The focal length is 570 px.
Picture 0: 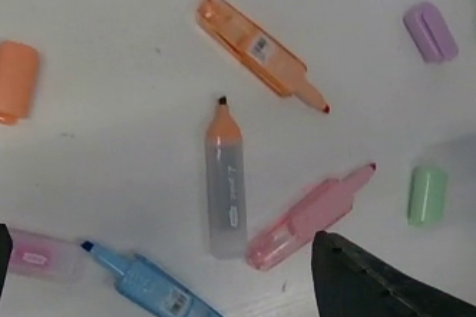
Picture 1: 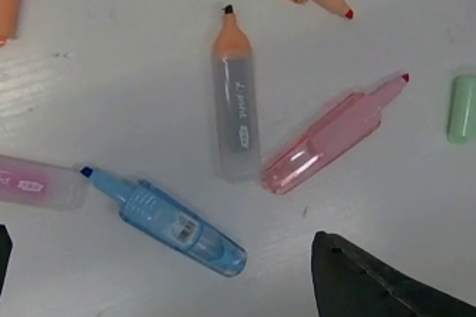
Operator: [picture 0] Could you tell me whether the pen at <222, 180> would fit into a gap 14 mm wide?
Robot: no
